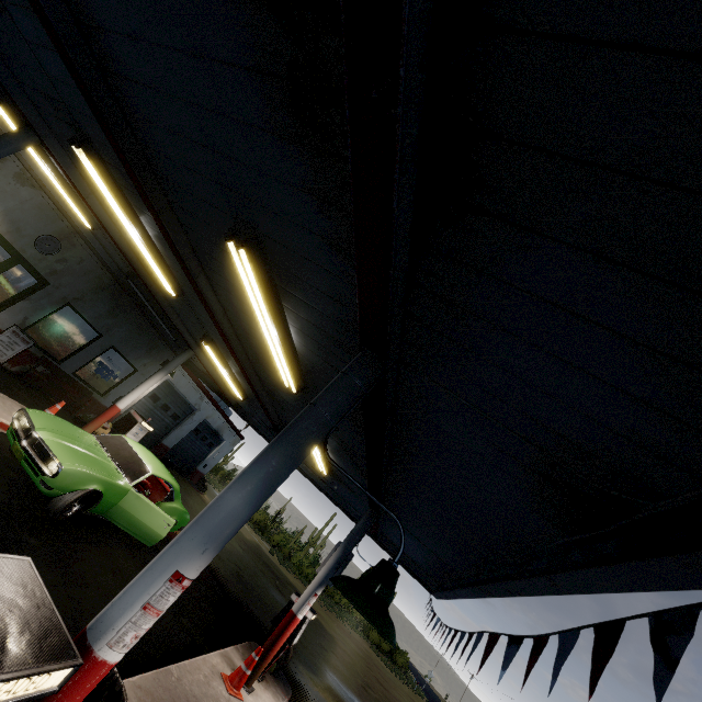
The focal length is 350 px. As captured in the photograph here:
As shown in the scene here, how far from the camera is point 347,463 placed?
763 centimetres

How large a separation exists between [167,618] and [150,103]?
27.3 ft

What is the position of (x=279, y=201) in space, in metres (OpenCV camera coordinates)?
(-0.57, -1.20, 2.80)

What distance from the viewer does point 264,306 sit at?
412 centimetres

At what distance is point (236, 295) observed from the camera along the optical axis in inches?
202

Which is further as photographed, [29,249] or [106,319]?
[106,319]

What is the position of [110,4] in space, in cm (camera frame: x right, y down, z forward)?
(-178, -256, 260)

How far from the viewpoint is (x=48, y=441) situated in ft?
20.2

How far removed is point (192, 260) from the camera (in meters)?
5.13

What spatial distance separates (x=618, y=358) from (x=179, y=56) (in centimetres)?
336

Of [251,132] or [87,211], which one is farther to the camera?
[87,211]

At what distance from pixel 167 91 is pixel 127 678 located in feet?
22.4

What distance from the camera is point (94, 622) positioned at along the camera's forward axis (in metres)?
2.02

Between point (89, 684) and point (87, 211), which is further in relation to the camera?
point (87, 211)

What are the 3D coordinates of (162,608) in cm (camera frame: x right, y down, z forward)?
(-113, 155, 211)

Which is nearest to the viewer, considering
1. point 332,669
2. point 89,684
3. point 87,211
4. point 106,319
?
point 89,684

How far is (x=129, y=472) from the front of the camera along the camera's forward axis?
7.60 meters

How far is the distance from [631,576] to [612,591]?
47cm

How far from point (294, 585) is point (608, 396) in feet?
105

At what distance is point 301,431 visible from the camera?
262 cm

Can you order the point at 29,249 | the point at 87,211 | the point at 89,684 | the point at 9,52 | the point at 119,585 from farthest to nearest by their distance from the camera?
the point at 29,249 > the point at 87,211 > the point at 119,585 > the point at 9,52 > the point at 89,684

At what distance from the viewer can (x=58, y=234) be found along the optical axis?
10.0m

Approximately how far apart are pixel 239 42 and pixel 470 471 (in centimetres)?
398
